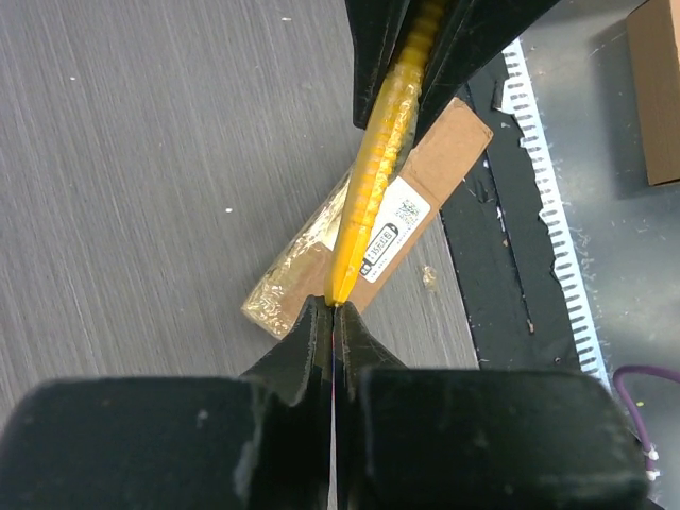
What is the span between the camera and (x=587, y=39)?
427 millimetres

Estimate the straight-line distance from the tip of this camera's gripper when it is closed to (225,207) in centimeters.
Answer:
25.0

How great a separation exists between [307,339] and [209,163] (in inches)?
12.08

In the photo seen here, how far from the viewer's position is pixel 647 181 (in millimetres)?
430

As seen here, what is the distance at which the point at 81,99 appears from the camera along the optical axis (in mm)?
356

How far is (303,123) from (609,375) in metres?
0.392

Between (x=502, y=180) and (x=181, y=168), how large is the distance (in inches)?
11.86

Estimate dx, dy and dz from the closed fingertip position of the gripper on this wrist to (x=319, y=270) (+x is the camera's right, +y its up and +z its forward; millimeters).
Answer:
(-12, 9, 154)

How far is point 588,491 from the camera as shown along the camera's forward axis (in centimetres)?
2.9

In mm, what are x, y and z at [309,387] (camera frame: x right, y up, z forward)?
(-5, -23, 73)

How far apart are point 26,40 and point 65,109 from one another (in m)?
0.066

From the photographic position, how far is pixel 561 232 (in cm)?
41.4

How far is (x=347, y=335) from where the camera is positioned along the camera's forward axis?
10.5 cm

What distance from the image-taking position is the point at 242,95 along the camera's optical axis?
376 mm

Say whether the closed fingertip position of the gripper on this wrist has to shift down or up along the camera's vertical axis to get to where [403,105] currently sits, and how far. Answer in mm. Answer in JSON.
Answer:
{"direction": "up", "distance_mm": 58}

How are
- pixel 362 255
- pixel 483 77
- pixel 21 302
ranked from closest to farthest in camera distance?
pixel 362 255, pixel 21 302, pixel 483 77

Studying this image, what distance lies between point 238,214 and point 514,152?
27.4 centimetres

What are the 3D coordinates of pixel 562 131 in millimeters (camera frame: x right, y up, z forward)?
(225, 128, 420)

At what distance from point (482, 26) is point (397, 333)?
0.322 meters

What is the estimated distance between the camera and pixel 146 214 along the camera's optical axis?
36.0 centimetres

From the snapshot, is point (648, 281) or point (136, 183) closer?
point (136, 183)

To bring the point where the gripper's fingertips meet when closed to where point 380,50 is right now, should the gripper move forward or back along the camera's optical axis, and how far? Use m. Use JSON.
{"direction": "back", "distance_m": 0.044}

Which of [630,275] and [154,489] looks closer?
[154,489]

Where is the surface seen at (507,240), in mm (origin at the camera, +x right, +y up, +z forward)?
(163, 16, 407)

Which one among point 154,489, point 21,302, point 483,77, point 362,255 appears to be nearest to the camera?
point 154,489

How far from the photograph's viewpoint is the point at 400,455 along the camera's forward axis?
0.033 m
